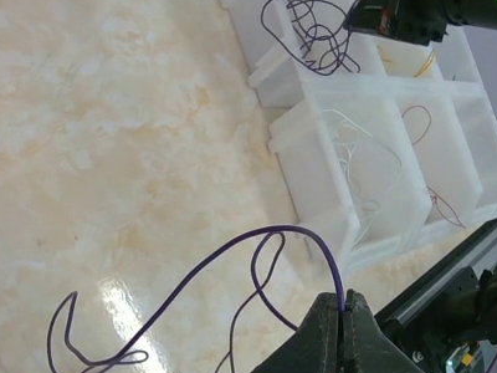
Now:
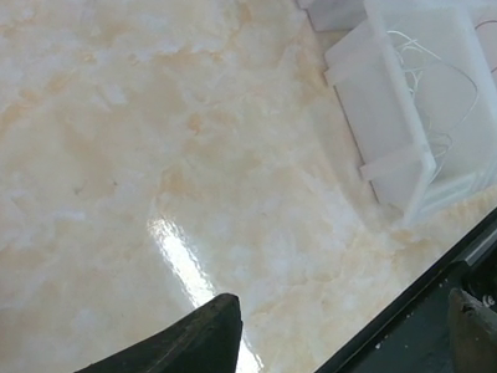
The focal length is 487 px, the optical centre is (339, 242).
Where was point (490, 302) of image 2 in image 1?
[419, 358]
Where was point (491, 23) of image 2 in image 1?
[416, 108]
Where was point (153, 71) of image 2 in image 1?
[118, 142]
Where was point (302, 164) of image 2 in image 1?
[248, 227]
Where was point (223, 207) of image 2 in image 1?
[173, 262]
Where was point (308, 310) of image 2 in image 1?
[248, 359]
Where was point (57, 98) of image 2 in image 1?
[30, 162]
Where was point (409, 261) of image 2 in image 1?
hidden
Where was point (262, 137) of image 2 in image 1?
[213, 202]
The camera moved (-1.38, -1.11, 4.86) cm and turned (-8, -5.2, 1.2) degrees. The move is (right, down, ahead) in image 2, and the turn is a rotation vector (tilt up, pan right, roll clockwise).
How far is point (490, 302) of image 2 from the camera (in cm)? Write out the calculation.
In image 1: (419, 358)
Lens distortion: small
Without the rotation = (419, 358) rotated by (8, 5.2, -1.2) degrees = (465, 287)
Parallax in x = 465 - 490 = -25 px
Pixels from centre = 465 - 339 = 126 px
Depth = (focal length · move right - pixels from centre · move ahead) / parallax = (487 · (-1.38) - 126 · 4.86) / (-25) = (-672.06 - 612.36) / (-25) = -1284.42 / (-25) = 51.4 cm
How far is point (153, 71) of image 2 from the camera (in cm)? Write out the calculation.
In image 1: (118, 142)
Lens distortion: small
Without the rotation = (118, 142) rotated by (8, 5.2, -1.2) degrees = (159, 78)
Parallax in y = 78 - 71 = 7 px, too small to triangulate
Estimated depth ≈ 33.9 cm
